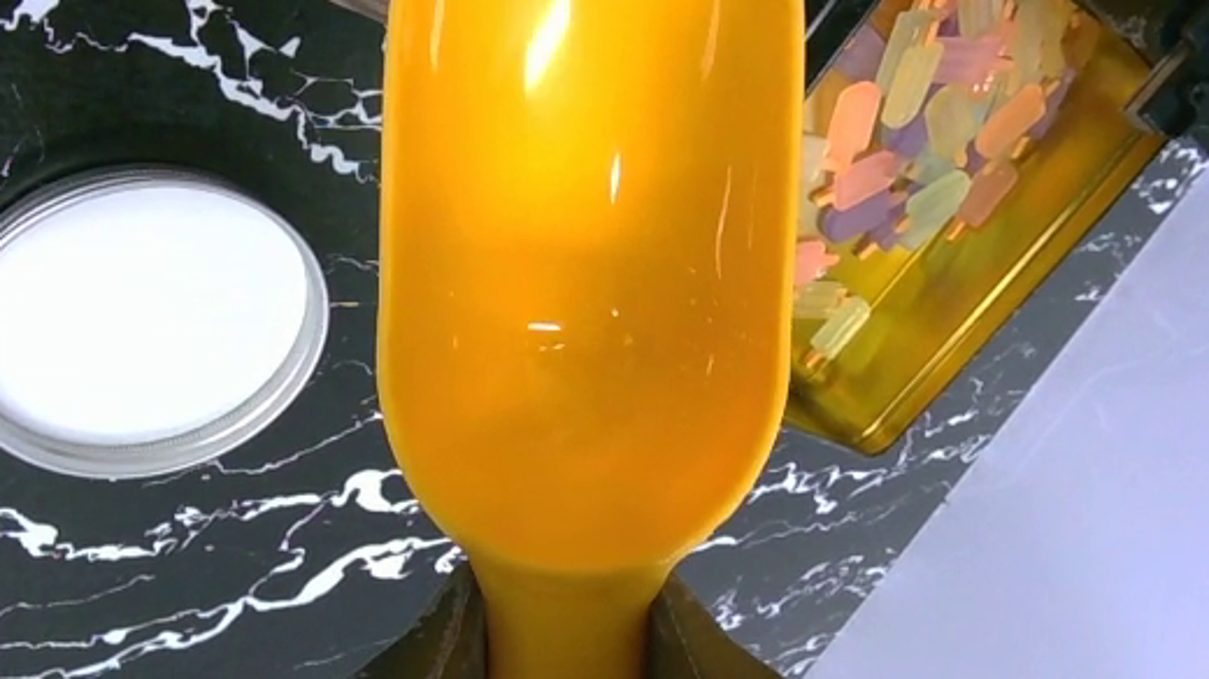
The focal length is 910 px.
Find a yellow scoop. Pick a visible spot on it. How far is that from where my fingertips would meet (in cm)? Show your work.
Where the fingertips would meet: at (563, 566), depth ≈ 14.9 cm
Yellow scoop: at (594, 75), depth ≈ 9.8 cm
Forward = object depth - fingertip depth = 9.8 - 14.9 = -5.1 cm
Right of the fingertips ≈ 0.4 cm
Down from the fingertips ≈ -6.0 cm
Distance = √(forward² + right² + down²) = √((-5.1)² + 0.4² + (-6.0)²) = 7.9 cm
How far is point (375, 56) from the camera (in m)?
0.210
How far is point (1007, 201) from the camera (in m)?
0.351
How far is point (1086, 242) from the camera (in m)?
0.526
